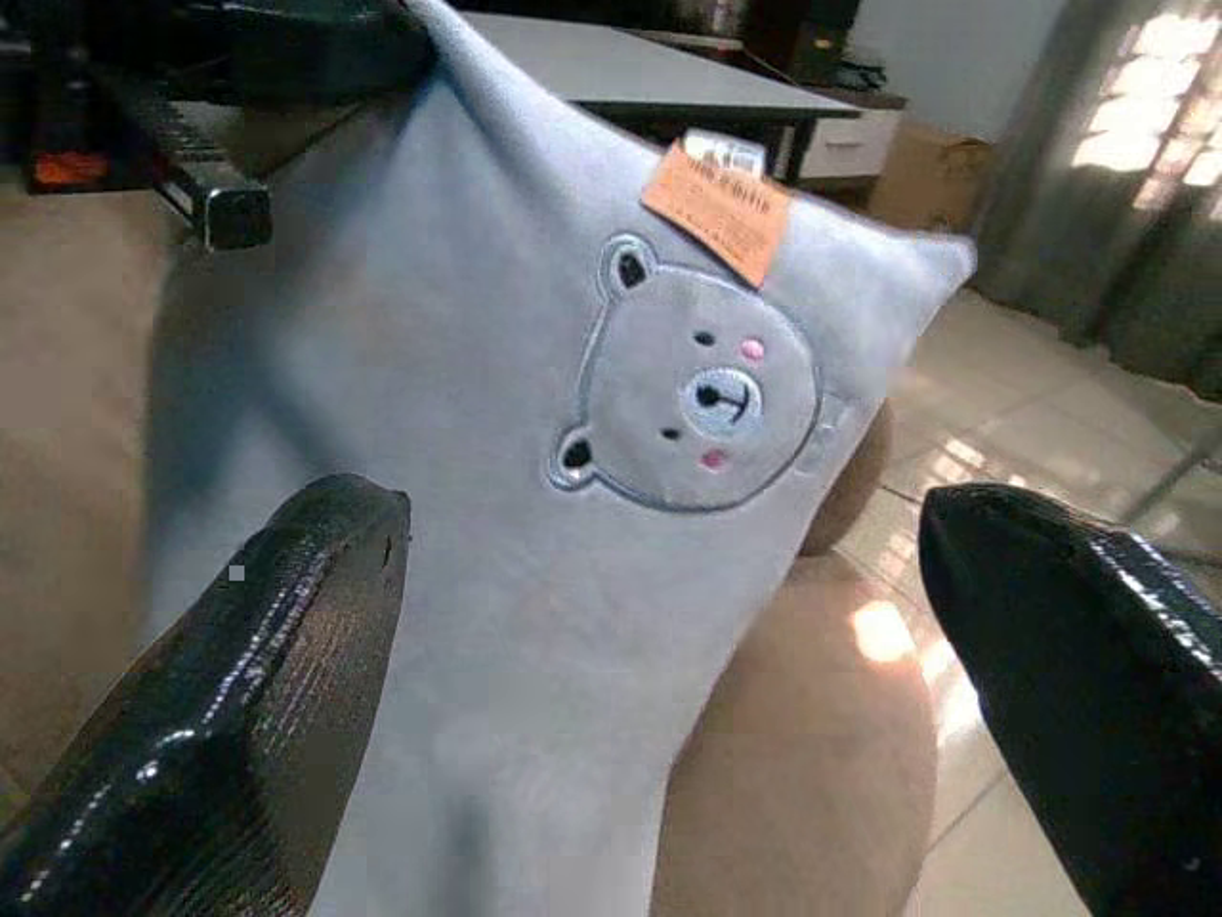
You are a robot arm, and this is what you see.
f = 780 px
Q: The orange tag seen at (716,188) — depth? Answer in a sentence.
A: Seen from the camera, the orange tag seen at (716,188) lies at a depth of 22.7 centimeters.
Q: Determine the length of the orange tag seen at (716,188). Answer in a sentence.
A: The object referred to as the orange tag seen at (716,188) is roughly 4.3 centimeters long.
